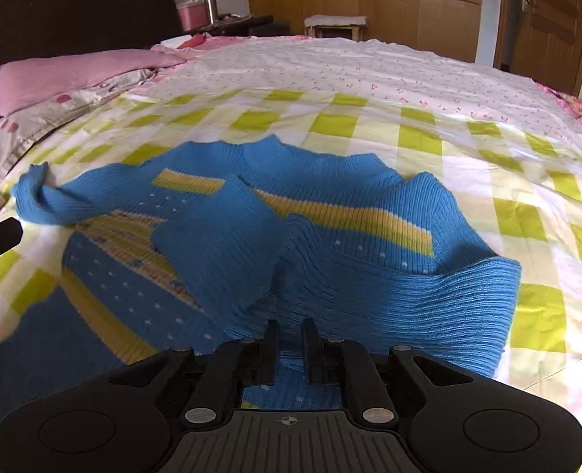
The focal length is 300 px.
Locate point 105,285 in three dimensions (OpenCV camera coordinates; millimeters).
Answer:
(-152, 38, 212)

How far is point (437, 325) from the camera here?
0.165 m

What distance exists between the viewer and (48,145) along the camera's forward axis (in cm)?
47.6

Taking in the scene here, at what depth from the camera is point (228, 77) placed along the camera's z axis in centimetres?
65.2

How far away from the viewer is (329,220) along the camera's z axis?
239mm

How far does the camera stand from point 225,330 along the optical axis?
180 mm

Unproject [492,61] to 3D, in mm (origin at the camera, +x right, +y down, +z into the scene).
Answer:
(1682, -1500, 1812)

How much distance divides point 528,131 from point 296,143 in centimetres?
41.8

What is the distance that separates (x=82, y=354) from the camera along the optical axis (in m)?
0.171

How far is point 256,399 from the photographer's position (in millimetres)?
151

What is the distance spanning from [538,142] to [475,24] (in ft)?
5.996

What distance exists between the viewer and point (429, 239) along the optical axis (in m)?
0.213

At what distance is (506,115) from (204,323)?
587 millimetres

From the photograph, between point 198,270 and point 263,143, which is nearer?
point 198,270

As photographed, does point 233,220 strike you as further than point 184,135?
No

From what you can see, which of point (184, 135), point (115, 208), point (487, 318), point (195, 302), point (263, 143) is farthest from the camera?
point (184, 135)

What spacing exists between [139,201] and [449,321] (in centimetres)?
28.8

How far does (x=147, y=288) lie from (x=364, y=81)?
0.527 metres

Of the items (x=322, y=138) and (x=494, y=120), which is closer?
(x=322, y=138)

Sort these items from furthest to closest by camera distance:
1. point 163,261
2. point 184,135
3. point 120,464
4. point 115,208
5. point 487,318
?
point 184,135
point 115,208
point 163,261
point 487,318
point 120,464

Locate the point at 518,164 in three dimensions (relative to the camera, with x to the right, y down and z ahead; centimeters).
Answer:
(28.9, -9.6, 30.0)

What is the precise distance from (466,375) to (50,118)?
844mm

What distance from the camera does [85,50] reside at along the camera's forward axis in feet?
2.625
